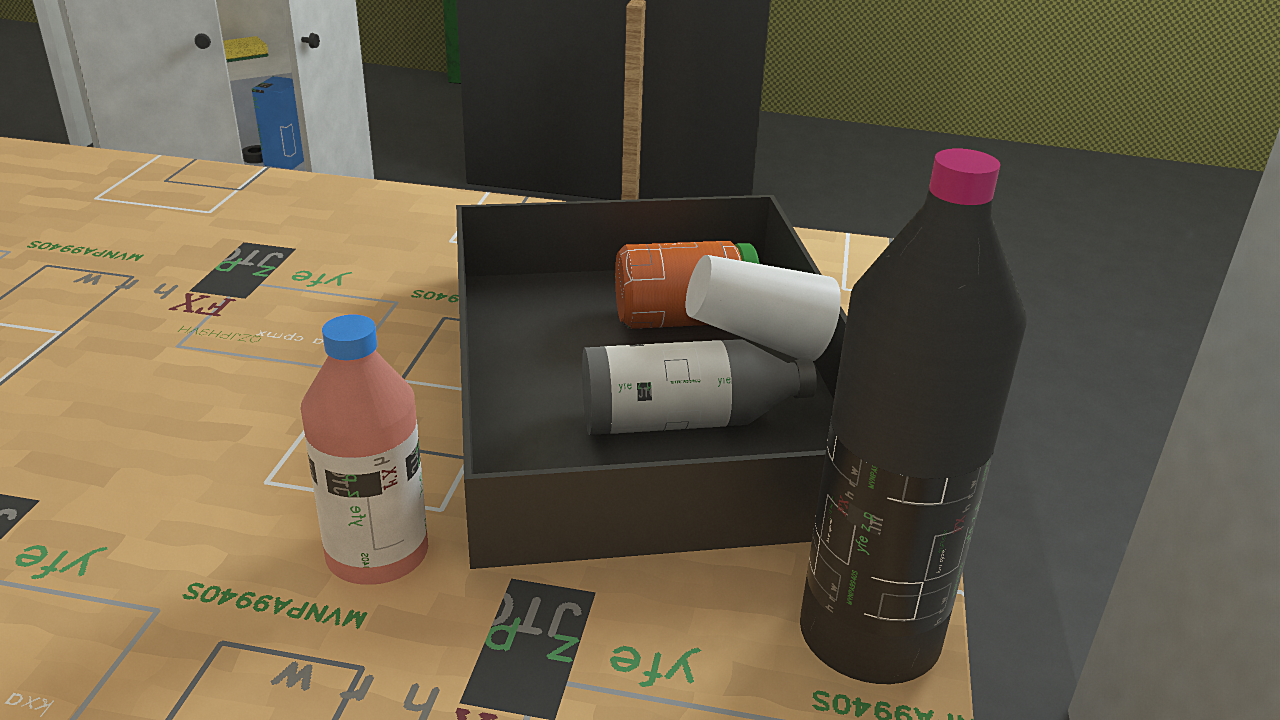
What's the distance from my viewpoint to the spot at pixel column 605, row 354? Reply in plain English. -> The spot at pixel column 605, row 354 has a depth from the camera of 81.5 centimeters.
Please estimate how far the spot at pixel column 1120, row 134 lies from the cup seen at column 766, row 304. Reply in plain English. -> The distance separating the spot at pixel column 1120, row 134 and the cup seen at column 766, row 304 is roughly 271.6 centimeters.
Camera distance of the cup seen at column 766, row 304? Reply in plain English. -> The z-distance from the camera to the cup seen at column 766, row 304 is 82.8 centimeters.
